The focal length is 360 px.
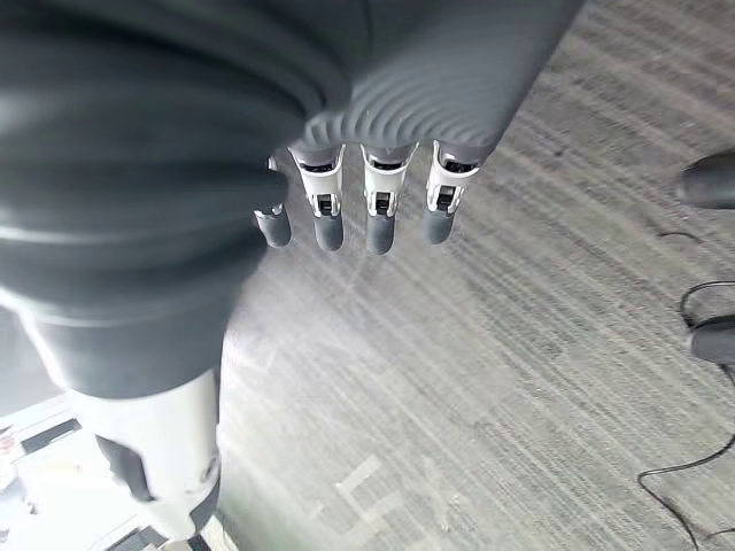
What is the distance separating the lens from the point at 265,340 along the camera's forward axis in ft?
4.021

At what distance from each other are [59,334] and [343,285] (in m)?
0.870

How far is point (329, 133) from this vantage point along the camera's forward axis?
88 millimetres

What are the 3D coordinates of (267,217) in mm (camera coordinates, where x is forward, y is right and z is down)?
(139, -32, -30)

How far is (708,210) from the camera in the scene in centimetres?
47.5

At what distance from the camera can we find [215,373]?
67mm

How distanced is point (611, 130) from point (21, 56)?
0.660m

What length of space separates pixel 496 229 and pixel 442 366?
322mm

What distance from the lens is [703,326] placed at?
0.503 meters

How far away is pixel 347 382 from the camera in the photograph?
1024 mm

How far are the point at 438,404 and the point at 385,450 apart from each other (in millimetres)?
270

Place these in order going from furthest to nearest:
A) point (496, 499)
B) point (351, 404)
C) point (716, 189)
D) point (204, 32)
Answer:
point (351, 404) → point (496, 499) → point (716, 189) → point (204, 32)

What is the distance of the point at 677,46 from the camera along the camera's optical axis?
1.480 feet

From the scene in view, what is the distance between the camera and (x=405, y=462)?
0.972 meters

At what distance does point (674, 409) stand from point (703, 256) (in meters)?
0.239

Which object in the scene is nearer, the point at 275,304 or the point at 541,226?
the point at 541,226

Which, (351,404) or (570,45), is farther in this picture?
(351,404)

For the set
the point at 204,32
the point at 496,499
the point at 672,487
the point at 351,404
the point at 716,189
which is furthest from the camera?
the point at 351,404

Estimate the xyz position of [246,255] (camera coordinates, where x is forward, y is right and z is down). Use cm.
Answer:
(6.3, -1.8, -0.7)

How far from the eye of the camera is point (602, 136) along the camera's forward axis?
0.520 m

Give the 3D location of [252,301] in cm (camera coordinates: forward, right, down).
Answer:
(120.1, -32.4, 2.3)

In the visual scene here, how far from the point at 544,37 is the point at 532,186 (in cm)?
60.3

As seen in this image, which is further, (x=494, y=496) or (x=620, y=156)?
(x=494, y=496)
